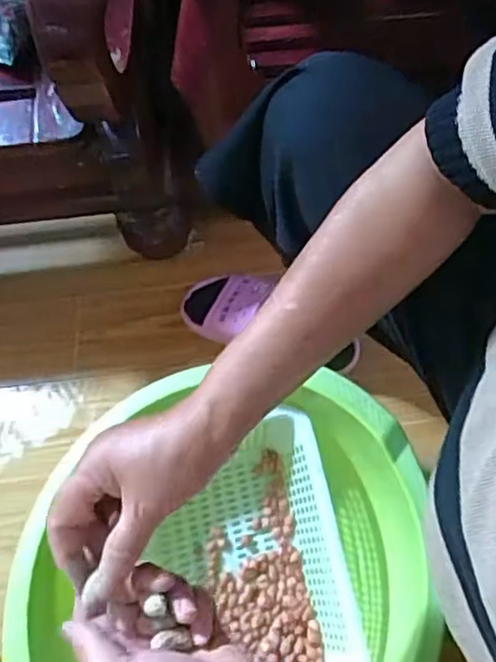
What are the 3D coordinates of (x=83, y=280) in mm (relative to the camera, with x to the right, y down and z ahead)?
(-226, -76, 936)

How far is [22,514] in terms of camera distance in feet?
2.731

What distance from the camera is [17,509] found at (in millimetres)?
834

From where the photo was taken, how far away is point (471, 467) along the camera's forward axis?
15.01 inches

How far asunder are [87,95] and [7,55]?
0.544ft

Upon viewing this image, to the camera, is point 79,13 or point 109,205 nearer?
point 79,13

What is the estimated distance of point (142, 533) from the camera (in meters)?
0.423

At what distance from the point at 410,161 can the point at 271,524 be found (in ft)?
1.653

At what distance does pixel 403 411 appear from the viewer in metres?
0.830

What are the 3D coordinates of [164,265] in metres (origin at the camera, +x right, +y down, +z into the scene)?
(-0.116, -0.100, 0.943)

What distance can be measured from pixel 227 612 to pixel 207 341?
32.9cm

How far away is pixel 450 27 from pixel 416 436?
21.92 inches

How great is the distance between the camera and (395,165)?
0.376 m

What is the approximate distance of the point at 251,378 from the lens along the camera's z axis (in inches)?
15.99

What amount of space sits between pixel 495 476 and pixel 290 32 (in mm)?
725

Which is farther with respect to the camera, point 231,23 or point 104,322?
point 104,322

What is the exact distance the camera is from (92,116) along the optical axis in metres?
0.599

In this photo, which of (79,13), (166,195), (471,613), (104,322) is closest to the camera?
(471,613)

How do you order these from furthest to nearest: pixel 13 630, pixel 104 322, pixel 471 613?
1. pixel 104 322
2. pixel 13 630
3. pixel 471 613

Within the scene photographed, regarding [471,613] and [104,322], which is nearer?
[471,613]

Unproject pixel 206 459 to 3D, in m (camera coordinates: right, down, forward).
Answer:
(-0.023, 0.076, 0.416)

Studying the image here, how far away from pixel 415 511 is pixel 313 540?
0.140 m

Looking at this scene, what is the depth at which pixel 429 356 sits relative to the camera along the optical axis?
0.505 m
